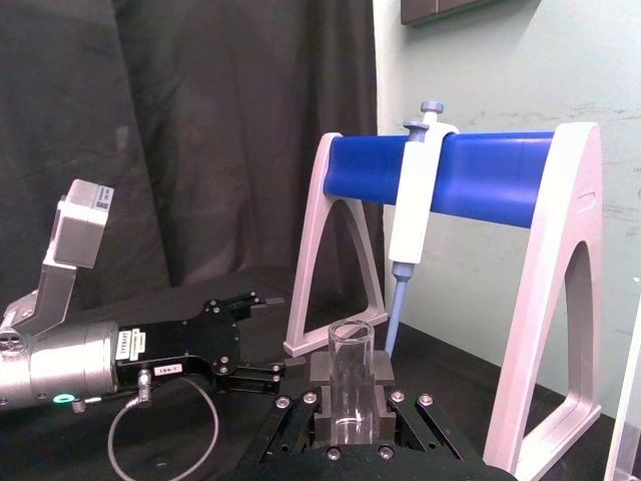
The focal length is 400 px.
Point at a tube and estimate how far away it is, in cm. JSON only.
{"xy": [351, 351], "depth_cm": 14.2}
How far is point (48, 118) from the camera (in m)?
0.583
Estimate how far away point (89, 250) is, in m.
0.238
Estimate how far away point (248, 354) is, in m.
0.528
